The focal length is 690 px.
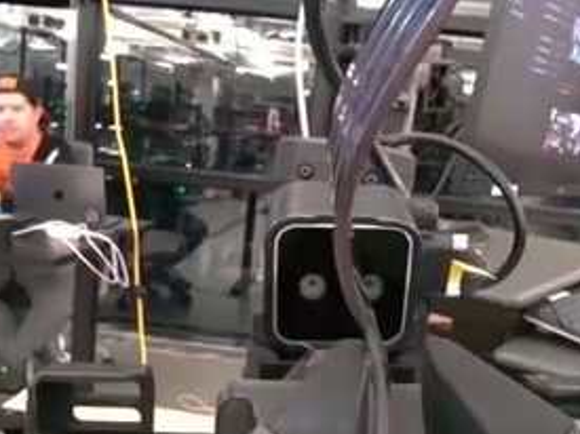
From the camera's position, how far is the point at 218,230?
11.663ft

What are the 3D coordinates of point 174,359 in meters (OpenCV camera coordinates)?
(-0.566, 0.703, 3.368)

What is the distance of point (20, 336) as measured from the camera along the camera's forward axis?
8.971ft

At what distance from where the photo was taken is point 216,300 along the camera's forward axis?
11.860ft

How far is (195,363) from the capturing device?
333.0 cm

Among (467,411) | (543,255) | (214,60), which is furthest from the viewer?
(214,60)

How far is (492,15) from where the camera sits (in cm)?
84.5

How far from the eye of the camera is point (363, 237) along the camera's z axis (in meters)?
0.209

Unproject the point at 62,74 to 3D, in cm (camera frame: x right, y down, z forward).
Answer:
(-112.2, -70.1, 347.4)

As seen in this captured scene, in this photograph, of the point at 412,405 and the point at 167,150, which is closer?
the point at 412,405

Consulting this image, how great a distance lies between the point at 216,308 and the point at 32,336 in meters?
1.100

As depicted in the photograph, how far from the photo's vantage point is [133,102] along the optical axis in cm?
348.5

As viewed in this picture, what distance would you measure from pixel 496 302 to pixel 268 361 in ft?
2.507

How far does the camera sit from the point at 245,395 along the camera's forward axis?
18.6cm

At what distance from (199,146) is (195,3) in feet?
2.277

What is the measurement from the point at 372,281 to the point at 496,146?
0.773m

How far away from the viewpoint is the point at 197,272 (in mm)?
3594

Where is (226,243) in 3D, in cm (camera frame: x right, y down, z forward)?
(-32.1, 14.0, 356.1)

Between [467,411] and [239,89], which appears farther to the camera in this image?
[239,89]

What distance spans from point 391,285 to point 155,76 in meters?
3.410

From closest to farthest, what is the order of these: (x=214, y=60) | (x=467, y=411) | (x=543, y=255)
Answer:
1. (x=467, y=411)
2. (x=543, y=255)
3. (x=214, y=60)

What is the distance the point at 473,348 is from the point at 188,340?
2.812m
